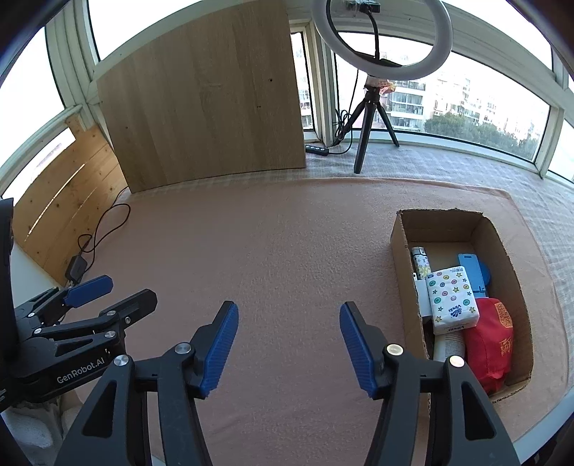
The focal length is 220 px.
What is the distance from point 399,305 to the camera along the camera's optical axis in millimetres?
254

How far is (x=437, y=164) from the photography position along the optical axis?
0.435 metres

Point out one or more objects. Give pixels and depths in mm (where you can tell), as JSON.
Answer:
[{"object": "tripod", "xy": [372, 96], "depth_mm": 358}, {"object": "blue flat case", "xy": [472, 271], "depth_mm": 229}, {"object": "star-patterned tissue pack", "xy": [451, 300], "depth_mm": 183}, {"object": "red pouch", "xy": [490, 341]}, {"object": "cardboard box", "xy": [404, 251], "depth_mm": 237}, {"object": "small tube", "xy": [420, 262], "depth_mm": 264}]

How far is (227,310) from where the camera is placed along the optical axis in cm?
10.4

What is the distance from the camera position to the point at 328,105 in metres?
0.434

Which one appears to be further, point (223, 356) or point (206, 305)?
point (206, 305)

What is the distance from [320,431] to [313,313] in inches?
5.86

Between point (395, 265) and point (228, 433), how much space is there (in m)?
0.309

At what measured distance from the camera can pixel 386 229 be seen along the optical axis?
1.082 feet

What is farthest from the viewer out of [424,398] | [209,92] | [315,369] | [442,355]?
[209,92]

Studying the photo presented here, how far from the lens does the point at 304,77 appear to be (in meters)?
0.425

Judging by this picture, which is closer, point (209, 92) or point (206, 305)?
point (206, 305)

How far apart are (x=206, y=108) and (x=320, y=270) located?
1.355 ft

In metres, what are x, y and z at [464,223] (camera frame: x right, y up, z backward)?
(0.273, 0.040, -0.261)

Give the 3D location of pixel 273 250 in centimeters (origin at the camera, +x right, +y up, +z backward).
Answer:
(-2.3, -0.2, -33.9)

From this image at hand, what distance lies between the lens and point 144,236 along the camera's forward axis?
0.416m

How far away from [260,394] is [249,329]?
0.279 ft

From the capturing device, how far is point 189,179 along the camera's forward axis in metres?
0.517
